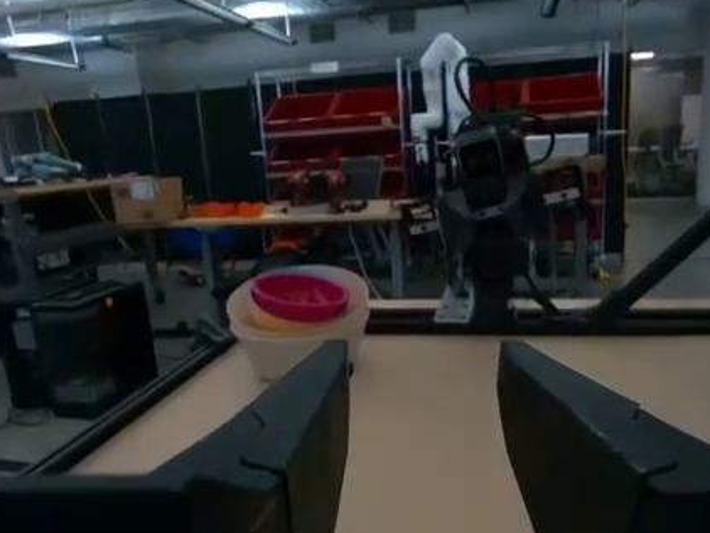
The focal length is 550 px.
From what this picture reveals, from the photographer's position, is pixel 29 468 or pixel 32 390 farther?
pixel 32 390

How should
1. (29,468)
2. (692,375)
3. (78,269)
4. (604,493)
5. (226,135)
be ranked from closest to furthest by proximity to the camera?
(604,493), (29,468), (692,375), (78,269), (226,135)

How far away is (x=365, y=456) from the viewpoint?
0.481 meters

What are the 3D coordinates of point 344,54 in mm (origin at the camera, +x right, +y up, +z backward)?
(-89, 1951, -5071)

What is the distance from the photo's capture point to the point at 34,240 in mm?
3373

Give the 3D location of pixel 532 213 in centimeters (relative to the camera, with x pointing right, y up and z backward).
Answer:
(18.4, 5.5, -55.9)

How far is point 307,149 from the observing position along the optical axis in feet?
12.304

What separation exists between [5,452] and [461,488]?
96.11 inches

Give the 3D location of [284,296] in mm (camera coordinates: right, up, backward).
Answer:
(-86, -37, -677)

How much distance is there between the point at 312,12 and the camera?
4.879 m

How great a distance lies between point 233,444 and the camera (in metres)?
0.065

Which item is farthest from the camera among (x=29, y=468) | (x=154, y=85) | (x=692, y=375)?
(x=154, y=85)

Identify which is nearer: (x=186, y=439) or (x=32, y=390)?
(x=186, y=439)

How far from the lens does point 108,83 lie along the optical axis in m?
5.267

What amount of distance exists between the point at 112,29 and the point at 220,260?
284.9cm

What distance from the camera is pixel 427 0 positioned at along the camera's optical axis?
475.4cm

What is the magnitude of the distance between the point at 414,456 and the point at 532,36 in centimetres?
510.0

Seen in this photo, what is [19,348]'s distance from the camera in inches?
103.92

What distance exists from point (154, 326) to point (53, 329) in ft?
3.431

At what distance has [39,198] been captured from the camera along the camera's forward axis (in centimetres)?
360.1

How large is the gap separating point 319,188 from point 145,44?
313.7 cm

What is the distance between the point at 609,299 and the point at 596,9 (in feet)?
16.140

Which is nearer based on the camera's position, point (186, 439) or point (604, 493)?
point (604, 493)
